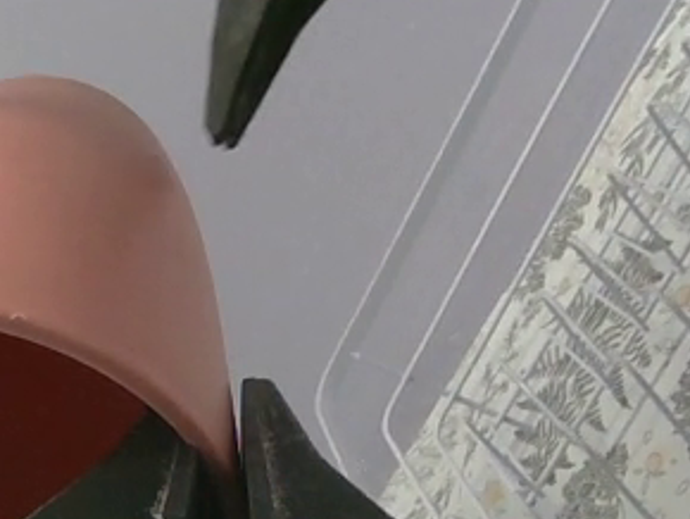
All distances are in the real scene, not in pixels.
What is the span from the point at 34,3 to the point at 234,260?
0.199 m

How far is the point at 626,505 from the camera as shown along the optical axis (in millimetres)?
435

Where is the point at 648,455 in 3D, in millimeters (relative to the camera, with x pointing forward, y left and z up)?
(438, -136, -89)

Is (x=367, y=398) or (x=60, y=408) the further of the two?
(x=367, y=398)

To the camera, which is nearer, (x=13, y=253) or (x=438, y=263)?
(x=13, y=253)

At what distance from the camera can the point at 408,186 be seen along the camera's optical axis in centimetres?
60.5

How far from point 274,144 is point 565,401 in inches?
8.99

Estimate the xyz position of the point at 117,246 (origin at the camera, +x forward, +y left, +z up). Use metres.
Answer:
(0.116, 0.029, 0.002)

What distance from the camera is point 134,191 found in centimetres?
13.5

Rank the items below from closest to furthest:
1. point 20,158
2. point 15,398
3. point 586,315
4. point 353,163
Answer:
point 20,158 < point 15,398 < point 586,315 < point 353,163

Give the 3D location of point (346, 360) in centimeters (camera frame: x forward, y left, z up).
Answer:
(63.6, 0.0, -6.9)

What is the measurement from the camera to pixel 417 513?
597mm

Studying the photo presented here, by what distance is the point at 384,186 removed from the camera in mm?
602

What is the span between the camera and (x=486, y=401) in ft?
1.903

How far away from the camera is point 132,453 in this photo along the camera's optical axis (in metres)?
0.102

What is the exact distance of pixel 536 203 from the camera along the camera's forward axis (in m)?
0.613

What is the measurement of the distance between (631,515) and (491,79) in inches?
10.97

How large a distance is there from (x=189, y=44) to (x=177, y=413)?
478 millimetres

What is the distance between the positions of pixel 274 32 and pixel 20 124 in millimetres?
58

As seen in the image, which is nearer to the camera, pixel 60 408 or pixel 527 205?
pixel 60 408

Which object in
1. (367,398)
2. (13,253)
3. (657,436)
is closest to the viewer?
(13,253)

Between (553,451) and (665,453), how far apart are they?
81 millimetres

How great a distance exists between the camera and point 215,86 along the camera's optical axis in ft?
0.618
